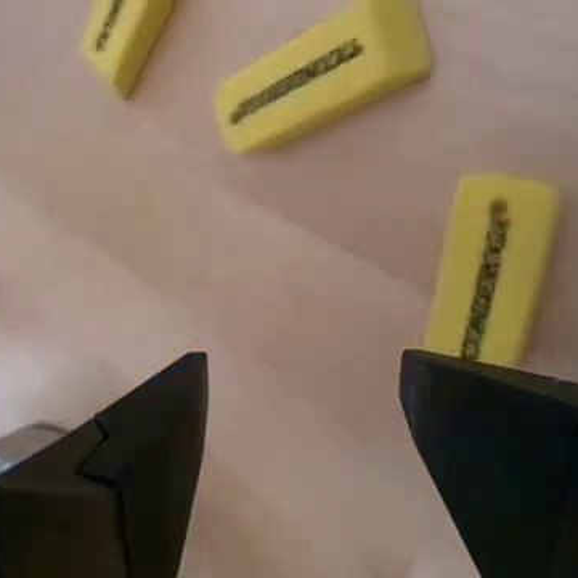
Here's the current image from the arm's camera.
Query: What left-right and up-down translation of the end effector aligns it with the small yellow block at pixel (362,55), leaving depth alone? Reply in plain English.
Result: 1.4 centimeters to the right and 6.4 centimeters up to line up with the small yellow block at pixel (362,55).
Query: With 3 centimeters more along my pointing direction, would I still be short of the small yellow block at pixel (362,55)?
Result: yep
